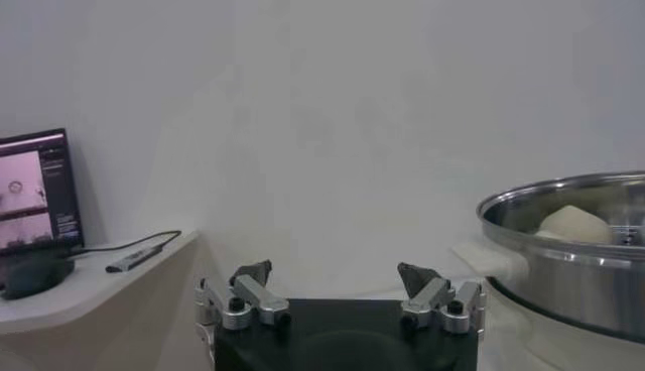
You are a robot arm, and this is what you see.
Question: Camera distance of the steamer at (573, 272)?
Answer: 0.263 m or so.

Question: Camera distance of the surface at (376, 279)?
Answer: 0.699 m or so.

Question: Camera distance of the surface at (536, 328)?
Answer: 0.307 m or so.

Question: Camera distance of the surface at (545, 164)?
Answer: 0.649 m or so.

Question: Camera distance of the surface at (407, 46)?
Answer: 0.641 m or so.

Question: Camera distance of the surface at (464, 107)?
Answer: 0.647 m or so.

